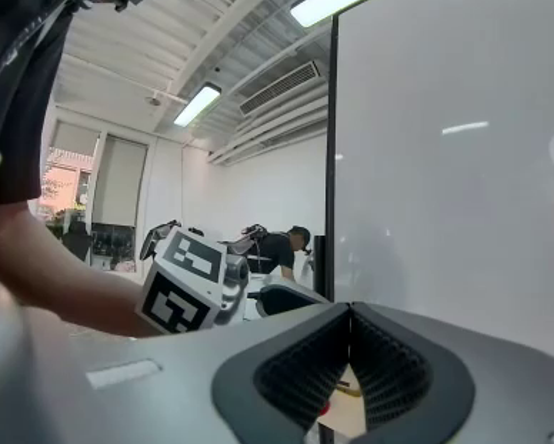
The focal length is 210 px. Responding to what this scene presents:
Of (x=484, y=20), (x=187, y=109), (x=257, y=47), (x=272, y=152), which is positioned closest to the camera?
(x=484, y=20)

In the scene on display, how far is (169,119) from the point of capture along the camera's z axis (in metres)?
3.26

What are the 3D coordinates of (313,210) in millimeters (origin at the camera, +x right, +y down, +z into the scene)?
(418, -131, 2520)

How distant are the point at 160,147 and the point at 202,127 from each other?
89.6cm

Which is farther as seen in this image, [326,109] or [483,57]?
[326,109]

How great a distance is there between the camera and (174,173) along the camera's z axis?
3948mm

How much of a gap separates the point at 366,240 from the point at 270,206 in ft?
9.24

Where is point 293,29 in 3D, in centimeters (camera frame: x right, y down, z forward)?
(1.6, -160.2, 144.2)

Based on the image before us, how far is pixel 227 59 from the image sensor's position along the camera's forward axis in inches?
76.10

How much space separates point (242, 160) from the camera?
3.83 meters

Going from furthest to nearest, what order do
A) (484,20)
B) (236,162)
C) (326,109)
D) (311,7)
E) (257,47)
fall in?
1. (236,162)
2. (326,109)
3. (257,47)
4. (311,7)
5. (484,20)

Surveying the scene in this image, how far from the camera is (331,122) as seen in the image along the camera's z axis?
38.5 cm

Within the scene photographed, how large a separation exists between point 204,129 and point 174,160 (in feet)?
2.79

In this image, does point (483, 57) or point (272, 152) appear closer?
point (483, 57)

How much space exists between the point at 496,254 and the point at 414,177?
158mm

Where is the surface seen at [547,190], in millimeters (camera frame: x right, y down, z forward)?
(308, -28, 121)

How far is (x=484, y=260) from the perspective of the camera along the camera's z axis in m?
0.19

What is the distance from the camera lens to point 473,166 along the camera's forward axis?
196mm

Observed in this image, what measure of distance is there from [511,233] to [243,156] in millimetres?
3858

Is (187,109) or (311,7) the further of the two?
(187,109)

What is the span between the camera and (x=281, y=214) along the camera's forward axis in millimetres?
2923

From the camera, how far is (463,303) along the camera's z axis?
20.6 cm

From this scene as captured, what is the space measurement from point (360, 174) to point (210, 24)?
2160 millimetres
